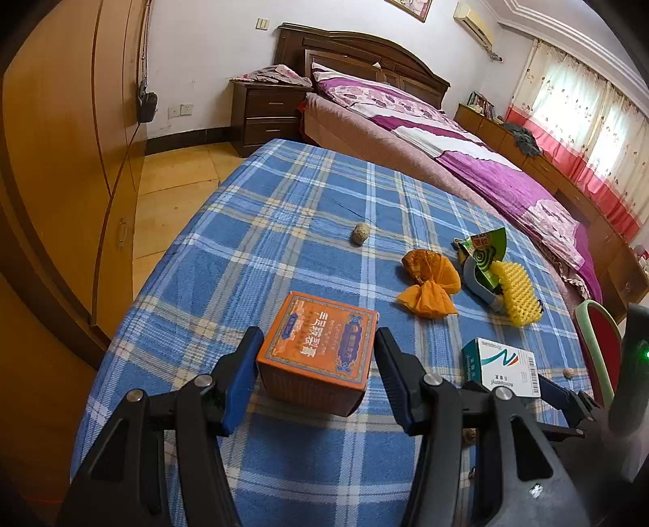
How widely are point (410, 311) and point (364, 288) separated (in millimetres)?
44

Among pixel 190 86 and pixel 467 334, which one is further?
pixel 190 86

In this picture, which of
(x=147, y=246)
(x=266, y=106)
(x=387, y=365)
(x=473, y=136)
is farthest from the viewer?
(x=473, y=136)

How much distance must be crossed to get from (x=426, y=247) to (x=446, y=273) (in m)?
0.065

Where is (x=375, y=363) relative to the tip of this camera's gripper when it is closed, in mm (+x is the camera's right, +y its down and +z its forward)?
(36, 30, 27)

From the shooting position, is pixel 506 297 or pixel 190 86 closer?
pixel 506 297

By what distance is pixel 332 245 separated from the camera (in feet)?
0.749

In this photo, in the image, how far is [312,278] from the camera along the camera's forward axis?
0.197 metres

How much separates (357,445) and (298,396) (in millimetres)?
54

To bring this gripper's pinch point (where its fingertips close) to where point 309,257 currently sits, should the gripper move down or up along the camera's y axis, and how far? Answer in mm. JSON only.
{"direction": "up", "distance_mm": 44}

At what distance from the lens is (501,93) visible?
2113 mm

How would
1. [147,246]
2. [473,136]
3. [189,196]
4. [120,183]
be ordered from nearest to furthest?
[120,183]
[147,246]
[189,196]
[473,136]

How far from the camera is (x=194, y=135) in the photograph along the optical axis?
57.06 inches

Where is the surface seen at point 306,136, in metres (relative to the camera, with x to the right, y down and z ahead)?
(-0.104, -0.875, 1.487)

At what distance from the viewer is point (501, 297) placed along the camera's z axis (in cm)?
21.0

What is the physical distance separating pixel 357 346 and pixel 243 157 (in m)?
1.661

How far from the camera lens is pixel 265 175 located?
285 mm

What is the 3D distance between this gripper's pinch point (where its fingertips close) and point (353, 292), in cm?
7.2

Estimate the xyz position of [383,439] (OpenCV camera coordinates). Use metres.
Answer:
(0.038, 0.105, 0.123)

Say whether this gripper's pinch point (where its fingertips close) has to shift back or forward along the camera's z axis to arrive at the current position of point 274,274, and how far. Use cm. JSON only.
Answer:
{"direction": "forward", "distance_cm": 6.0}

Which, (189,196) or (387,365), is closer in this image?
(387,365)

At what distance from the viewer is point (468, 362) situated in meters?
0.164

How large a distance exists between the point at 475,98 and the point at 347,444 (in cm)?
399.1

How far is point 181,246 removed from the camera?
181mm

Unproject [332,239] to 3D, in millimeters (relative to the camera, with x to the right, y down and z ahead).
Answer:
(10, -27, 234)

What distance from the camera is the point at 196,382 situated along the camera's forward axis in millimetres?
72

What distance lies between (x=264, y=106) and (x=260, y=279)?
1528 mm
